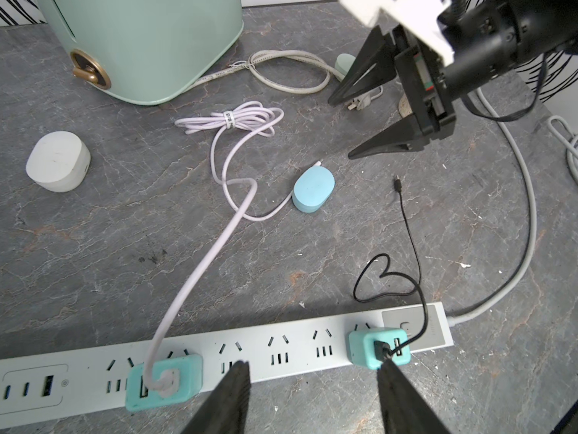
Depth aside, aligning with the power strip needs a move of eight inches to the left and four inches down.
Compared with the jaws, the teal adapter at (186,366) is off to the left.
The distance from the camera to the power strip comes out to seven inches.
The distance from the camera to the teal adapter at (186,366) is seven inches.
